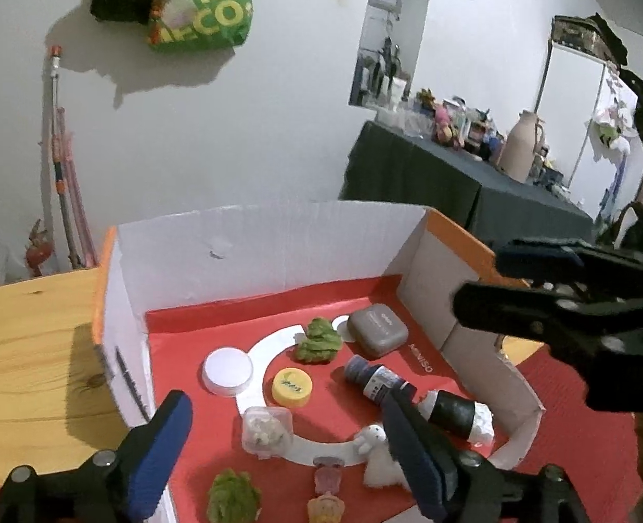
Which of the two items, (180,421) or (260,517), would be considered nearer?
(180,421)

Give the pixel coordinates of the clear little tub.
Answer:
(266,430)

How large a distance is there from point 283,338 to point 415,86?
4.572 ft

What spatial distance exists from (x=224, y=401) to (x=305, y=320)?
0.366ft

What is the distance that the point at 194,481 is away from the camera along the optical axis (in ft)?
0.51

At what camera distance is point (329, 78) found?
3.714 ft

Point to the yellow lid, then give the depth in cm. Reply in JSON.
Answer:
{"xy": [293, 386], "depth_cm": 21.9}

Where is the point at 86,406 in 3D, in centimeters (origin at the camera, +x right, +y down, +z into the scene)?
(-18.1, 10.6, 17.8)

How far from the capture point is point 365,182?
1.33 meters

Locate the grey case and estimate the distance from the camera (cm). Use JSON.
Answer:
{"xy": [377, 334], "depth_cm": 27.2}

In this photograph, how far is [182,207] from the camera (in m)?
1.19

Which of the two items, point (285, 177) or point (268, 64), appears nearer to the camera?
point (268, 64)

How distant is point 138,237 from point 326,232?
0.15 metres

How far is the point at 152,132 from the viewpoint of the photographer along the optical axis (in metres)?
0.98

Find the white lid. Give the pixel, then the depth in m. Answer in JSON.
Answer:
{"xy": [227, 370], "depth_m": 0.219}

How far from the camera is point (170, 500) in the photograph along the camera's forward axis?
0.14 metres

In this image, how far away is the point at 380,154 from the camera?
1.23 meters

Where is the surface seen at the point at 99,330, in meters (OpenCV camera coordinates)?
(-0.093, 0.026, 0.108)

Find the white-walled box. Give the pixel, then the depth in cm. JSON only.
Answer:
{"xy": [265, 240], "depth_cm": 25.1}

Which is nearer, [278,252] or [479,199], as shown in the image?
[278,252]

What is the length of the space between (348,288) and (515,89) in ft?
6.33

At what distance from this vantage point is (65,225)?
0.91 meters
